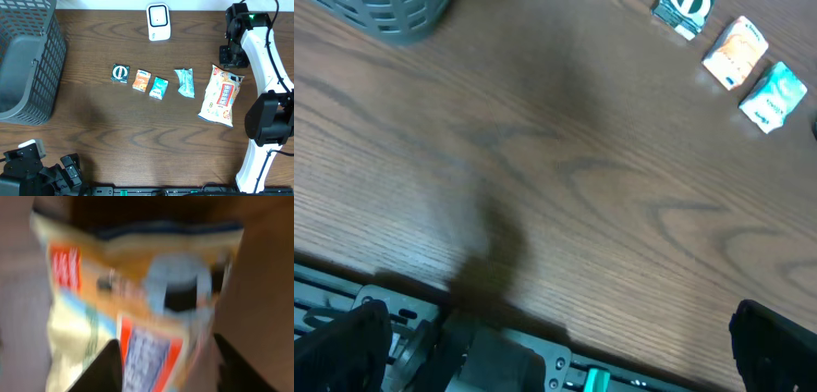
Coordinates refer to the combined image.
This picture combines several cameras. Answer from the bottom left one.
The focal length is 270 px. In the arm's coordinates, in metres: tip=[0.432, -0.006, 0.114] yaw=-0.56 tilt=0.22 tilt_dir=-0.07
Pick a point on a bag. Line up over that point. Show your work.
Bag: pixel (137, 304)
Going straight down, the gripper lands at: (143, 306)
Gap right in the picture ≈ -0.003 m
Gap up in the picture ≈ 0.001 m
Picture right, in the arm's axes = (cos(yaw), sin(yaw)) = (cos(-0.56), sin(-0.56)) = (0.847, -0.531)
Picture up, in the arm's axes = (-sin(yaw), cos(yaw)) = (0.531, 0.847)
Move = gap right × picture right + gap up × picture up = -0.003 × (0.847, -0.531) + 0.001 × (0.531, 0.847) = (-0.002, 0.002) m
Goal = tip + move = (0.432, -0.006) + (-0.002, 0.002) = (0.430, -0.004) m
Distance to move = √((-0.002)² + 0.002²) = 0.003 m
Already lined up (within 0.02 m)? 0.003 < 0.02, so yes
